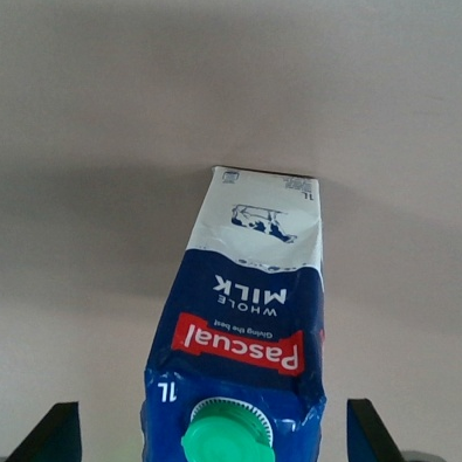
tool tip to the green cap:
1.2 cm
